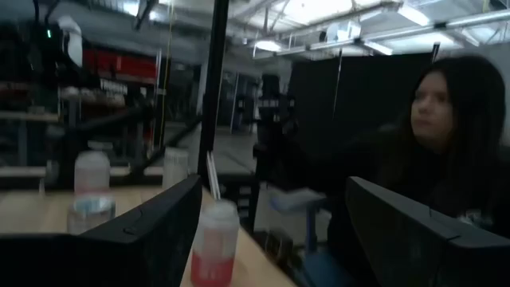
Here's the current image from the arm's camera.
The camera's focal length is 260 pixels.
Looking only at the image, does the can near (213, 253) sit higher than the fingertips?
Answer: no
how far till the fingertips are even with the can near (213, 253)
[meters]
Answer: 0.20
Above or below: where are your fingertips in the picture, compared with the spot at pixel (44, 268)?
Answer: above
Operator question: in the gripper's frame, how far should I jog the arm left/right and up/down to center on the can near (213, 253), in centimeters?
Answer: left 7, down 22
